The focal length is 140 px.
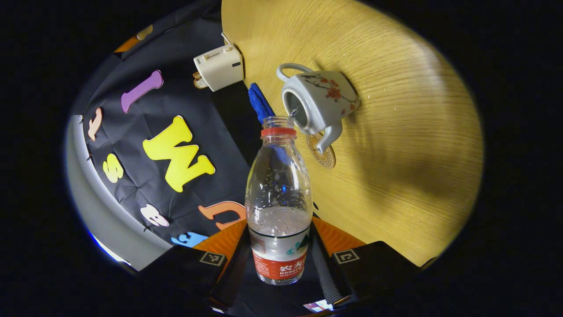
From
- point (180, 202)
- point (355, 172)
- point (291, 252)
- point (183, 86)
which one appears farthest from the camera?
point (180, 202)

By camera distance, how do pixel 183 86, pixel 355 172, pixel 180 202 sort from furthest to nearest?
pixel 180 202, pixel 183 86, pixel 355 172

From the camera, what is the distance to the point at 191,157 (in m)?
0.523

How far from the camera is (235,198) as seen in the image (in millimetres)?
626

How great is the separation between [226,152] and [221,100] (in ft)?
0.839

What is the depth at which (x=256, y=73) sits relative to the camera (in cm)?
38.9

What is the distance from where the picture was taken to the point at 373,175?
19.1 cm

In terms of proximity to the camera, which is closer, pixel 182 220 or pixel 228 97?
pixel 228 97

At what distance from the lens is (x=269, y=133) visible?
0.097 meters

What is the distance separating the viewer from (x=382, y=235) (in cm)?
21.5

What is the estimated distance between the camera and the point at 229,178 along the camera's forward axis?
0.589 m

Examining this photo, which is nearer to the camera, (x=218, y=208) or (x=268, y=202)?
(x=268, y=202)

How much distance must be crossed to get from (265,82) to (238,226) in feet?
1.458

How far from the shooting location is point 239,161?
0.574 m

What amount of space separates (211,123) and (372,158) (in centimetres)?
56.4

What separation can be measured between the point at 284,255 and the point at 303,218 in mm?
40

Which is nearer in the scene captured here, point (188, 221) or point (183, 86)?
point (183, 86)

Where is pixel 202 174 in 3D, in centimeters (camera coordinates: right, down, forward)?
(-35.7, 7.4, 56.1)

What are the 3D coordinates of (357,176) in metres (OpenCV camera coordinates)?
(0.146, 0.035, 0.235)

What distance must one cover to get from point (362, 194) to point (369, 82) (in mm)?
234

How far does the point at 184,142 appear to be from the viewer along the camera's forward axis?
0.499 m

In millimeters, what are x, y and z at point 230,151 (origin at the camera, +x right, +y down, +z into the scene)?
(-210, -41, 555)

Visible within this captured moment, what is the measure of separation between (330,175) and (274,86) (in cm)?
32.4
